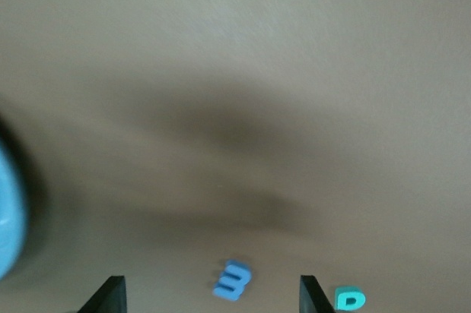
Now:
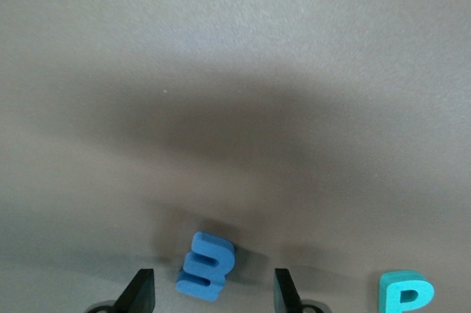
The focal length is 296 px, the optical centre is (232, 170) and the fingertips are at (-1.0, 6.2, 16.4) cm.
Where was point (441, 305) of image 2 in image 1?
[369, 307]
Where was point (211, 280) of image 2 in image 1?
[235, 288]
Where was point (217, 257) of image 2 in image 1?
[240, 275]
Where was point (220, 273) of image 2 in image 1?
[241, 284]
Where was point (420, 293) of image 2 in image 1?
[357, 300]
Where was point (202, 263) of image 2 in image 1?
[231, 278]
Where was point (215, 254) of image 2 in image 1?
[240, 273]
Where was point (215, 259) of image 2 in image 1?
[239, 276]
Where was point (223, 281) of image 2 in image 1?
[242, 289]
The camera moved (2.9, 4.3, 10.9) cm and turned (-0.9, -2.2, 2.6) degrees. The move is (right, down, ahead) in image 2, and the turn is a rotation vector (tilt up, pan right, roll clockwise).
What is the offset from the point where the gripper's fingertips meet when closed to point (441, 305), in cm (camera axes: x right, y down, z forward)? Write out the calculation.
Match in image 1: (369, 307)
Lens distortion: small
Without the rotation = (369, 307) rotated by (0.9, 2.2, -2.6) degrees = (388, 297)
Parallax in x = 388 − 441 = -53 px
Pixels from centre = 388 − 232 = 156 px
Depth = (focal length × move right − pixels from centre × move ahead) ÷ parallax = (296 × 2.9 − 156 × 10.9) ÷ (-53) = (858.4 − 1700.4) ÷ (-53) = -842 ÷ (-53) = 15.9 cm
Right of the camera ≈ 11.4 cm
Down from the camera ≈ 7.3 cm
Offset = (right, down, depth) − fingertips = (11.4, 7.3, 15.9) − (-1.0, 6.2, 16.4) = (12.4, 1.1, -0.5) cm
Between the fingers? no
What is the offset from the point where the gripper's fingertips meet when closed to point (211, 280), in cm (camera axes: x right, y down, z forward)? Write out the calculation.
Match in image 1: (235, 288)
Lens distortion: small
Without the rotation = (235, 288) rotated by (0.9, 2.2, -2.6) degrees = (252, 282)
Parallax in x = 252 − 211 = 41 px
Pixels from centre = 252 − 232 = 20 px
Depth = (focal length × move right − pixels from centre × move ahead) ÷ parallax = (296 × 2.9 − 20 × 10.9) ÷ 41 = (858.4 − 218) ÷ 41 = 640.4 ÷ 41 = 15.6 cm
Right of the camera = (x − centre x) × depth ÷ focal length = (211 − 232) × 15.6 ÷ 296 = -1.1 cm
Down from the camera = (y − centre y) × depth ÷ focal length = (280 − 170) × 15.6 ÷ 296 = 5.8 cm
Offset = (right, down, depth) − fingertips = (-1.1, 5.8, 15.6) − (-1.0, 6.2, 16.4) = (-0.1, -0.4, -0.8) cm
Between the fingers? yes
